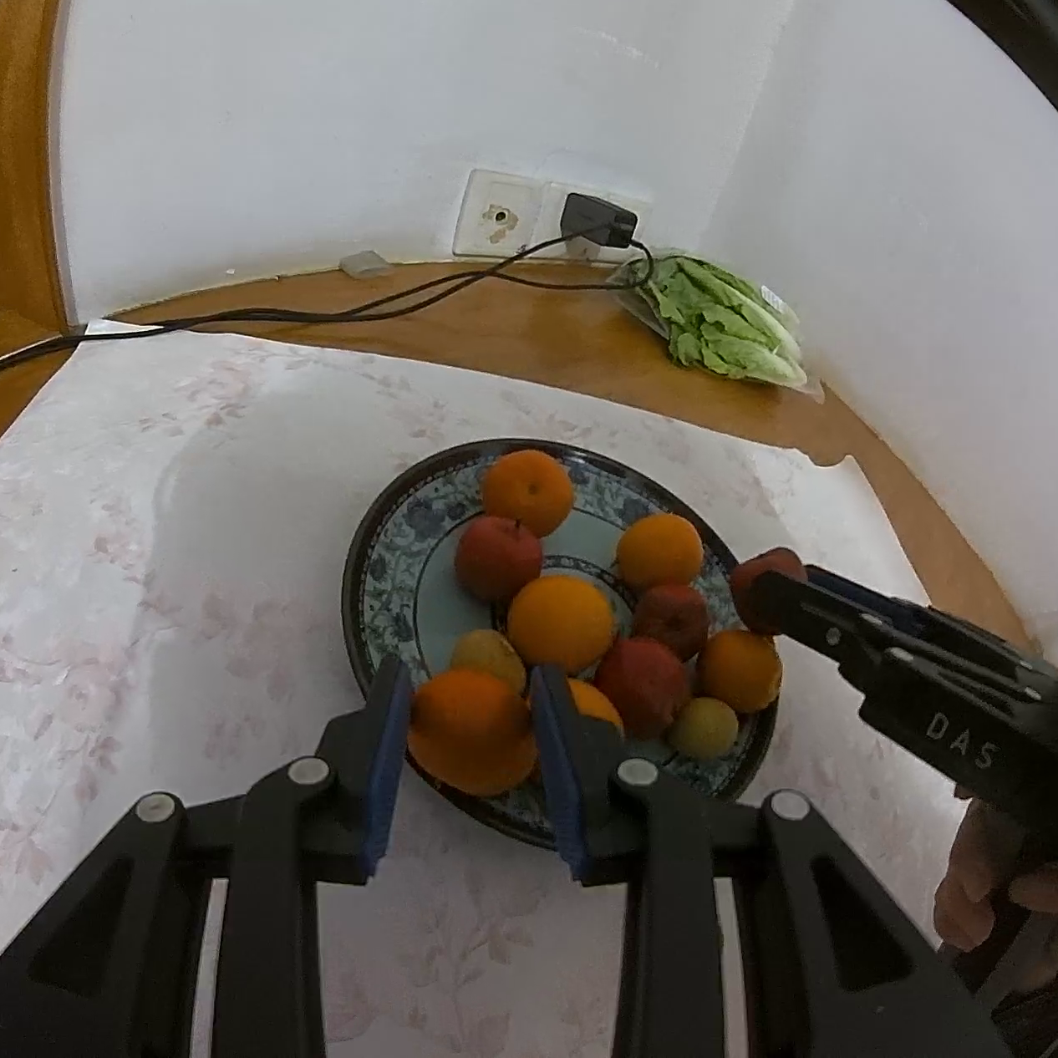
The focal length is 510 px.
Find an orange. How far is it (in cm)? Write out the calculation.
Location: (526, 486)
Edges: (487, 470), (571, 507)
Size in pixels = sqrt((571 - 487)^2 + (507 - 470)^2) = 92 px
Physical size ≈ 3.5 cm
Distance = focal length * physical size / size in pixels = 510 * 3.5 / 92 = 19.4 cm
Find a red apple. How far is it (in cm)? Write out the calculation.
Location: (498, 554)
Edges: (465, 588), (525, 527)
Size in pixels = sqrt((525 - 465)^2 + (588 - 527)^2) = 86 px
Physical size ≈ 3.0 cm
Distance = focal length * physical size / size in pixels = 510 * 3.0 / 86 = 17.8 cm
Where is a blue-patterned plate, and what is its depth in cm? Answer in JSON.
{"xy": [405, 607], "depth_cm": 17.5}
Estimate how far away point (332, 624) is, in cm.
17.1
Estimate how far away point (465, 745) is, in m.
0.113
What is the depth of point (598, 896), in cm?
13.0
